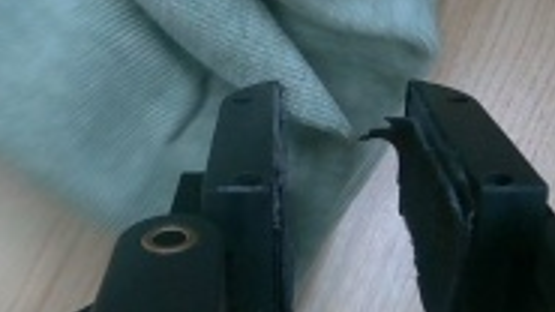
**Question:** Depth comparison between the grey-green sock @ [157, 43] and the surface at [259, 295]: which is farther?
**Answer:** the grey-green sock @ [157, 43]

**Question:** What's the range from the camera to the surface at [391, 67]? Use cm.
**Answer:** 11.1 centimetres

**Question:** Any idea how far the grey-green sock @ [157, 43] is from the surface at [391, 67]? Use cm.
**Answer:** 3.9 centimetres

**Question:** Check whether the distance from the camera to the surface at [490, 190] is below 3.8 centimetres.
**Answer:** no

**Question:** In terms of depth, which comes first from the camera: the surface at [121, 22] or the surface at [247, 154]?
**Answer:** the surface at [247, 154]

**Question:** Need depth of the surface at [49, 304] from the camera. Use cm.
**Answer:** 12.4 centimetres

